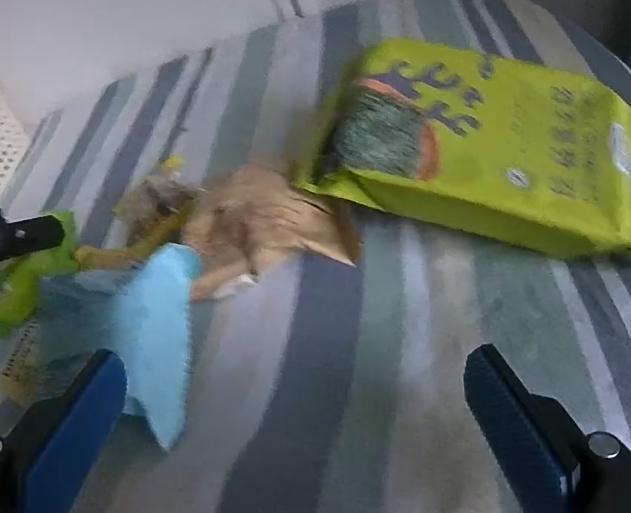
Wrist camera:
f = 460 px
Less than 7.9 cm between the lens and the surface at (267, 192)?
No.
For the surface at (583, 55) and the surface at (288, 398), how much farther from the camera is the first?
8.0 cm.
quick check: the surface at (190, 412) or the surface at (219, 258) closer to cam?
The surface at (190, 412).
